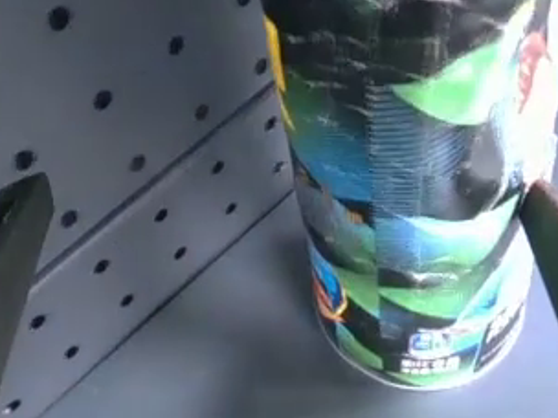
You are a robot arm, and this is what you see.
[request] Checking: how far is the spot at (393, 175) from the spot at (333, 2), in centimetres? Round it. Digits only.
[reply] 3
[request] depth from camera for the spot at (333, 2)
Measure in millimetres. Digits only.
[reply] 90
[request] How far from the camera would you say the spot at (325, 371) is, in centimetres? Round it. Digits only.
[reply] 19
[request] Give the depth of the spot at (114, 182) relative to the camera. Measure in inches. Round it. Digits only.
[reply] 6
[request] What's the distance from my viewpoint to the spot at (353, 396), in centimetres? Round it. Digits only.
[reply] 19
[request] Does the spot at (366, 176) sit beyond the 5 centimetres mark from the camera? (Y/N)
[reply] Y
